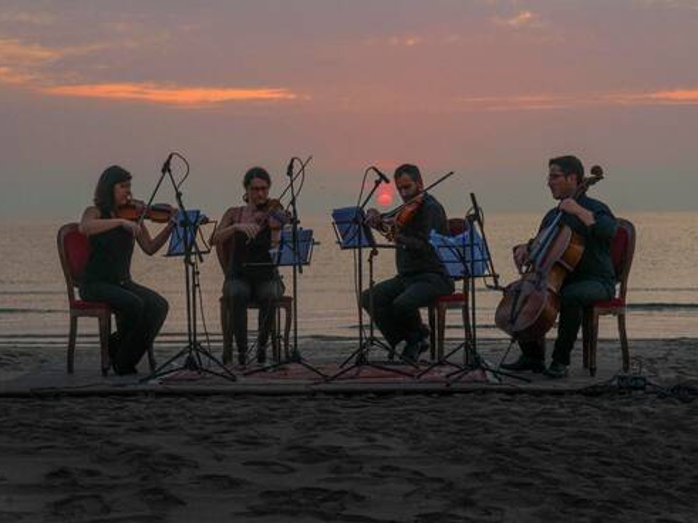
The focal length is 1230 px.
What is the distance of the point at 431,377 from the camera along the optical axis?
718 centimetres

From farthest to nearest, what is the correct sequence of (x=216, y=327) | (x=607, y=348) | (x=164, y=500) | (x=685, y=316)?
(x=685, y=316), (x=216, y=327), (x=607, y=348), (x=164, y=500)

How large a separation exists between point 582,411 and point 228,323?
2.75 metres

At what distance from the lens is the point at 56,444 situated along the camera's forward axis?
5291mm

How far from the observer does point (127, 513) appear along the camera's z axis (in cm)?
415

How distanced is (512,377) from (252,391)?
5.03 ft

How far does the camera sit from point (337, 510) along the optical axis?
4191 mm

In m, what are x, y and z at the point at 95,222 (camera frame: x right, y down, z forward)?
(-1.49, -0.23, 7.26)

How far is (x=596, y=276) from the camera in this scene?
726 cm

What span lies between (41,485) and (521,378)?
330 centimetres

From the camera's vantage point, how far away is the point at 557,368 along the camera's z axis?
23.8 feet

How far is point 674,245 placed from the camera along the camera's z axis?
5997 cm

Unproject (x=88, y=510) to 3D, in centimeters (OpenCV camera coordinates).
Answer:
(-88, 85, 419)

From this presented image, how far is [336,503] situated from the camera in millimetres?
4281

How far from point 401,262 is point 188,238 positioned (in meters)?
1.56

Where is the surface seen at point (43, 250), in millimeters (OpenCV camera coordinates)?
(-14808, -516, 59744)

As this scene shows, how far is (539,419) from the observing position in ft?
19.2

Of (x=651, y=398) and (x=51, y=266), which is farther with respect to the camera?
(x=51, y=266)

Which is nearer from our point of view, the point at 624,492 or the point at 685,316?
the point at 624,492

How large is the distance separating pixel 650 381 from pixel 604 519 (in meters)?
3.02

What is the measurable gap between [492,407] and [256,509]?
2.27 m

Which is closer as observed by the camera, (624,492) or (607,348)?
(624,492)

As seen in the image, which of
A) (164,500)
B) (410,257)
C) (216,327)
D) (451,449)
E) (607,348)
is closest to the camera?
(164,500)
